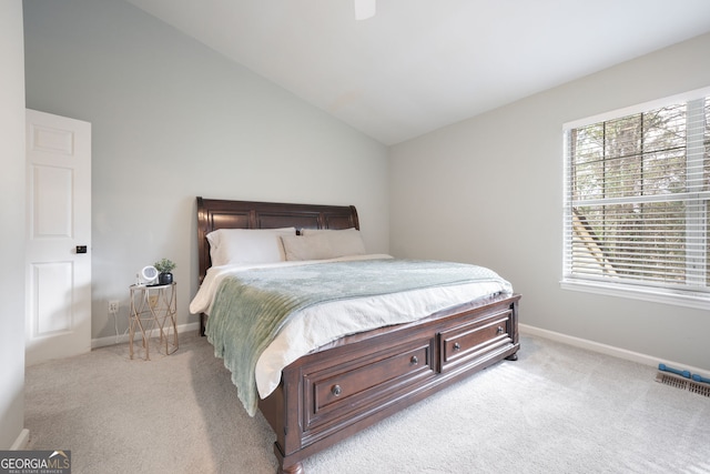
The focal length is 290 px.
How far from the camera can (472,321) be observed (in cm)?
207

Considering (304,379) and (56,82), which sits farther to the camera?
(56,82)

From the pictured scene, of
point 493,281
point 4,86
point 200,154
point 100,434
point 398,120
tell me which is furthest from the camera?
point 398,120

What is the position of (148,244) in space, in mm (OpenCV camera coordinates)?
(-2129, 80, 2957)

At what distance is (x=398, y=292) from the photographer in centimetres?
170

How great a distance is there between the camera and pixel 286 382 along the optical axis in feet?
4.09

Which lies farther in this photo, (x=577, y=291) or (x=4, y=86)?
(x=577, y=291)

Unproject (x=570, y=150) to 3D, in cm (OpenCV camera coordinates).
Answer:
(210, -84, 279)

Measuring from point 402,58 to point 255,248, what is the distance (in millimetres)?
2388

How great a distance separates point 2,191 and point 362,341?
1756mm

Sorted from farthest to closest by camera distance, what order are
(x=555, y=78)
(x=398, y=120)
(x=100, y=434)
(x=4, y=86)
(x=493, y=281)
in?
(x=398, y=120) > (x=555, y=78) > (x=493, y=281) > (x=100, y=434) > (x=4, y=86)

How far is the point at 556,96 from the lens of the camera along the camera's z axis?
281 centimetres

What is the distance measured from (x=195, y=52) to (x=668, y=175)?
4634 mm

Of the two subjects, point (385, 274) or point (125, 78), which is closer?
point (385, 274)

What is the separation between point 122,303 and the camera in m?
2.83

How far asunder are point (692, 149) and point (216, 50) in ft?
14.9

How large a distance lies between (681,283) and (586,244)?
670 millimetres

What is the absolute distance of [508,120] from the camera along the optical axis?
317cm

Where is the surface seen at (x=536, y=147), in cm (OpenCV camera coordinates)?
(187, -93, 296)

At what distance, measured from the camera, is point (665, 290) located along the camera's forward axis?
2.30 m

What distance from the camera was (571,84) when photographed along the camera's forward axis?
8.91 ft

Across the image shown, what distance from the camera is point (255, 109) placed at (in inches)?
140

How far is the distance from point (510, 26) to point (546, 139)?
1170mm
